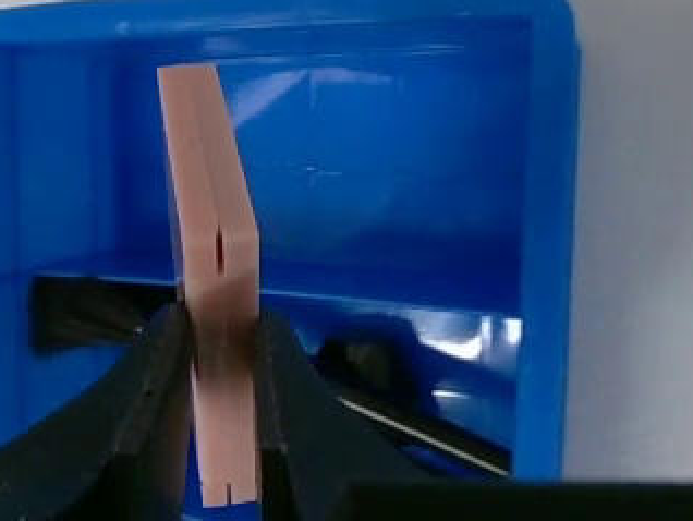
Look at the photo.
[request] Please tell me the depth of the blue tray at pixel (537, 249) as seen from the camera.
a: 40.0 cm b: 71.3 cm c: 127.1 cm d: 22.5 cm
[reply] d
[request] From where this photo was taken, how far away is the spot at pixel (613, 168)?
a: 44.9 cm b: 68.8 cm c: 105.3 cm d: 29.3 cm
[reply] d
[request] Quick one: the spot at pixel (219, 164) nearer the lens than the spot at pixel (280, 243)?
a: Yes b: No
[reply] a
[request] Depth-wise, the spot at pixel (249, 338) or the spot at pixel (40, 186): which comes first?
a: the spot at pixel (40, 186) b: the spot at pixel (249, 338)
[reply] b
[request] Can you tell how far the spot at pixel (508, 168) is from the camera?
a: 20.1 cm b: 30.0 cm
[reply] b
